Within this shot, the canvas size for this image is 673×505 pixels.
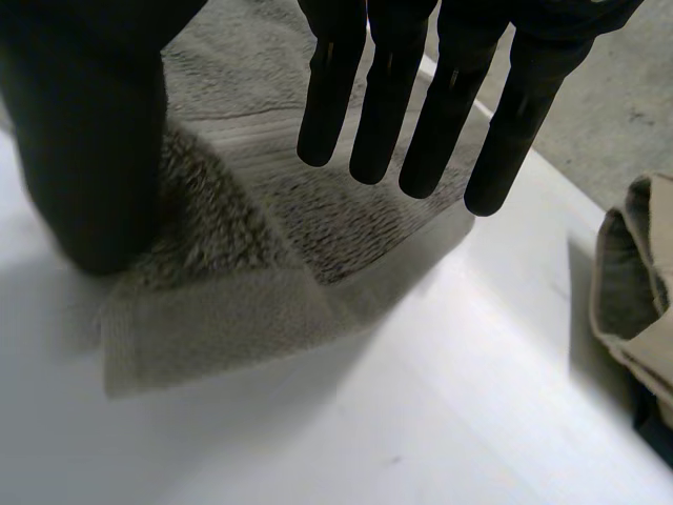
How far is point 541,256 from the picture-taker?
0.921 feet

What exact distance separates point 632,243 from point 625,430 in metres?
0.145

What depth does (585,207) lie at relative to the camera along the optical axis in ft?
1.622

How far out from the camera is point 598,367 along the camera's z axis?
21.6cm

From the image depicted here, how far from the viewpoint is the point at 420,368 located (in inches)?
5.69

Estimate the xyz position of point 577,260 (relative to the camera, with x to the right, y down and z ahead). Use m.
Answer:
(0.189, 0.009, 0.317)

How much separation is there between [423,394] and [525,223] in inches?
8.55

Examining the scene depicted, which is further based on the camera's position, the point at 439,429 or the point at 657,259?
the point at 657,259

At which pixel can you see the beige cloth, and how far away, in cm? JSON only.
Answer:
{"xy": [630, 284], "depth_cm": 24.3}

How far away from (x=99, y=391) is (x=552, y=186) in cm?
49.8

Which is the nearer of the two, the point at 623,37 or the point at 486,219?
the point at 486,219

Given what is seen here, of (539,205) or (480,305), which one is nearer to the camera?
(480,305)

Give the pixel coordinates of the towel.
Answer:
(317,233)

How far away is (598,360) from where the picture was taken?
0.221 meters

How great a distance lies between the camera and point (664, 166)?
1.726 ft

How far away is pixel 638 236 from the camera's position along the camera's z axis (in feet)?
0.801

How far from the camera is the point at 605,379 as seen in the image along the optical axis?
211mm

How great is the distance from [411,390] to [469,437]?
0.025m

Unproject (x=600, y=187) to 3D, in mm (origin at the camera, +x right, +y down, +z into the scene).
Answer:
(370, -85, 567)
